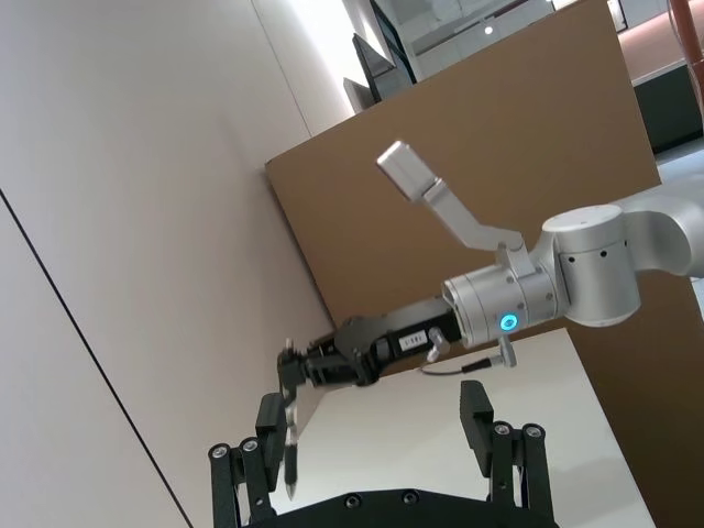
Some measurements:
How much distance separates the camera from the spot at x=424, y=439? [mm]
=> 635 mm
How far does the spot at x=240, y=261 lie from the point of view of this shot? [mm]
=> 812 mm
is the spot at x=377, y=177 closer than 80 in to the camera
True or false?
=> true
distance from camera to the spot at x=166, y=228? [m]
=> 0.668 m
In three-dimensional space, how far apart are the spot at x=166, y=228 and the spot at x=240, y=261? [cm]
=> 17.1 cm
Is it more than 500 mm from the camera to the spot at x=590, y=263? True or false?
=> false
